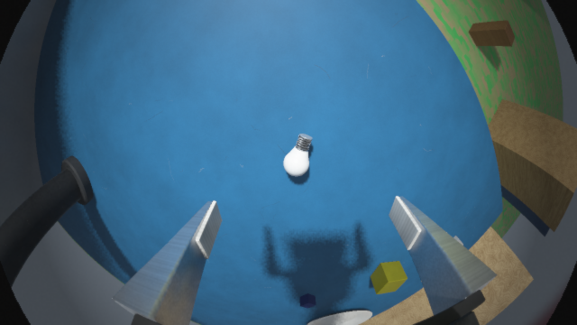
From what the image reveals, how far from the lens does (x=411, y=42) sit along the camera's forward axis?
0.414 ft

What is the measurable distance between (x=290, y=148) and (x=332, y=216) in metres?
0.093

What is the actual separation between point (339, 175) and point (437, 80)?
14.8cm

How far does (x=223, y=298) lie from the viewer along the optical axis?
0.301 m

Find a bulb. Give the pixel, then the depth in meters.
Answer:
[298, 156], 0.154 meters

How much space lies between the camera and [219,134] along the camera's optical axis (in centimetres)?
16.5

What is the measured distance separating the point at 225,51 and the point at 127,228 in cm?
31.6

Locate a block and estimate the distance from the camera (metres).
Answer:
(388, 277), 0.221 metres

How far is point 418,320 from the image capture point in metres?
0.432

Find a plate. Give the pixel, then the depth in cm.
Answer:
(343, 318), 35.1 cm

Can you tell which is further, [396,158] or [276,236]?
[276,236]

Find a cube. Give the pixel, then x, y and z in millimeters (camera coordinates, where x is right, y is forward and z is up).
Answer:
(307,301), at (34, 269, -242)

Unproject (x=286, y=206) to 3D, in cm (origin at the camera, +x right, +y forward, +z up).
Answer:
(-0.2, 19.7, -4.6)

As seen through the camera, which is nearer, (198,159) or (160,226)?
(198,159)

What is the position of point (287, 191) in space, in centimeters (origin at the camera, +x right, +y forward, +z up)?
(-0.1, 19.0, -3.0)

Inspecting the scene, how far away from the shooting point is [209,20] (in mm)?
121

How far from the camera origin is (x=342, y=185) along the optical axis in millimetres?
187

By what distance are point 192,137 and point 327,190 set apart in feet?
0.475

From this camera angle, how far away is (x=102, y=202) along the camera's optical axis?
206 mm

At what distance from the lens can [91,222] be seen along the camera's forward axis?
233mm

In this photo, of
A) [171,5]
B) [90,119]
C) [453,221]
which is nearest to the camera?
[171,5]
